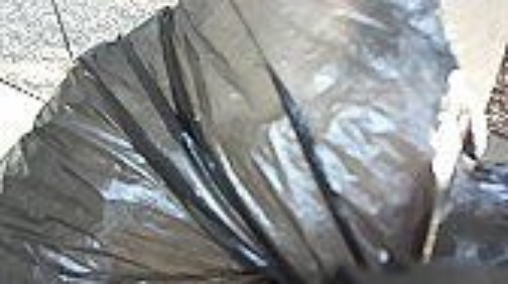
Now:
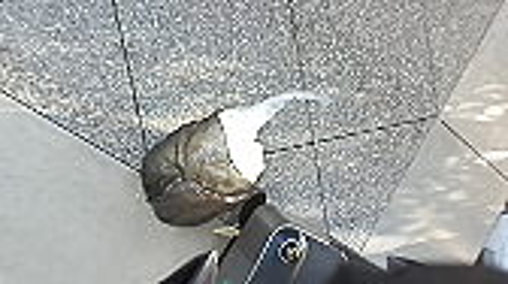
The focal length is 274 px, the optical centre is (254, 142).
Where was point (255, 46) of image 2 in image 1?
out of view
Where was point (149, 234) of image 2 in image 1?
hidden
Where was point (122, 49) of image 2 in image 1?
out of view
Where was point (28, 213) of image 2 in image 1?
out of view
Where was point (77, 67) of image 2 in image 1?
out of view
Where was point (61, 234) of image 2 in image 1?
out of view
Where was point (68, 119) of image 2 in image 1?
out of view
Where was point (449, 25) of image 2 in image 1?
out of view
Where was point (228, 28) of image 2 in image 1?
out of view
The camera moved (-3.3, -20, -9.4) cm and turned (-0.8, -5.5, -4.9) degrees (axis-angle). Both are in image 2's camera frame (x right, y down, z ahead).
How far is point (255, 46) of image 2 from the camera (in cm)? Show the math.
Match in image 1: out of view, so can't triangulate
Depth ≈ 95.1 cm
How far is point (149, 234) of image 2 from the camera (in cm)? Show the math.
Match in image 1: hidden, so can't triangulate
Depth ≈ 87.1 cm
